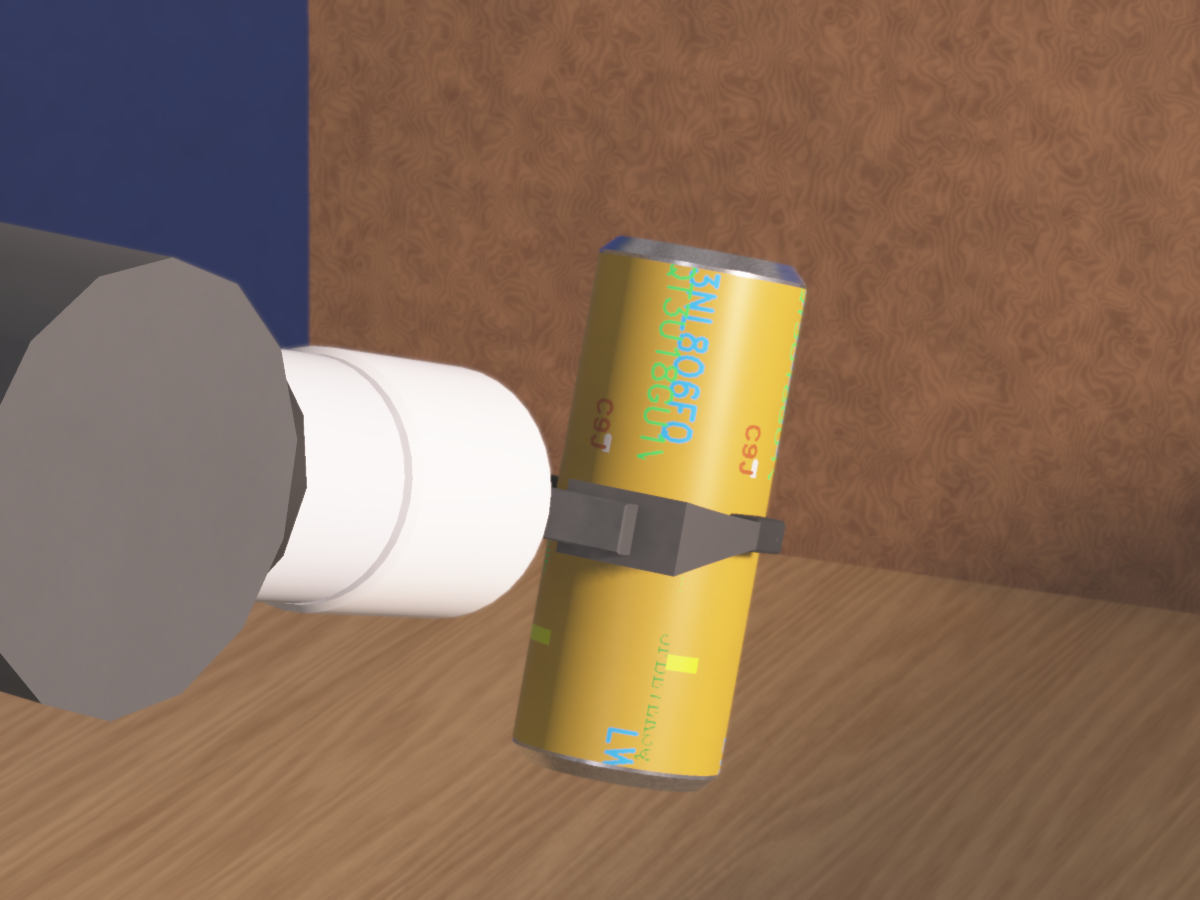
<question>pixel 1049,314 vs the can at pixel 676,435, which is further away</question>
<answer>pixel 1049,314</answer>
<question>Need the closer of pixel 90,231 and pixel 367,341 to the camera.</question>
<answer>pixel 367,341</answer>
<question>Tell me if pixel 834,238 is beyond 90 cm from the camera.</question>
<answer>yes</answer>
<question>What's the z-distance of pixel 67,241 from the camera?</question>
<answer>approx. 73 cm</answer>
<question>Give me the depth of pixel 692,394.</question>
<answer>approx. 97 cm</answer>
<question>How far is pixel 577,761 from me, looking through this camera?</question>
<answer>approx. 98 cm</answer>
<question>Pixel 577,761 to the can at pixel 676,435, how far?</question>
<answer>approx. 8 cm</answer>
